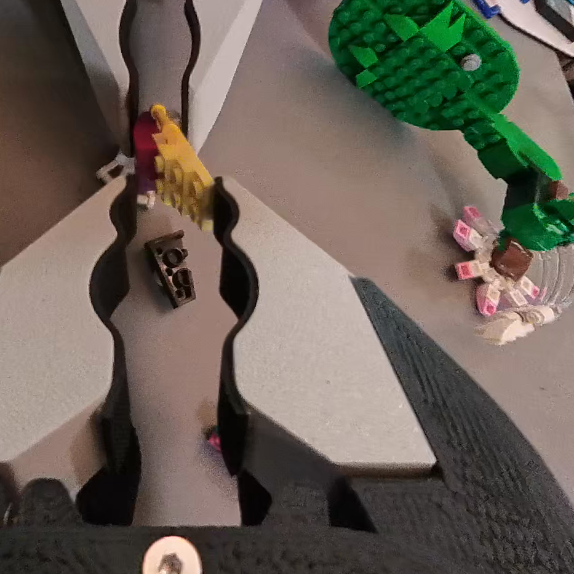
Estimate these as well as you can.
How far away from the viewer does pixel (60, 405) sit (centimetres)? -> approx. 6.8 cm
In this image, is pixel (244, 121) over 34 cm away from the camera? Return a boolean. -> false
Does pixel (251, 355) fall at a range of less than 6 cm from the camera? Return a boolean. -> false
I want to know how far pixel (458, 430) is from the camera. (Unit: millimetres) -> approx. 77 mm
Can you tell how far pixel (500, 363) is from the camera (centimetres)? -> approx. 27.3 cm
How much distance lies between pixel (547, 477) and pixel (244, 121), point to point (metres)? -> approx. 0.176 m
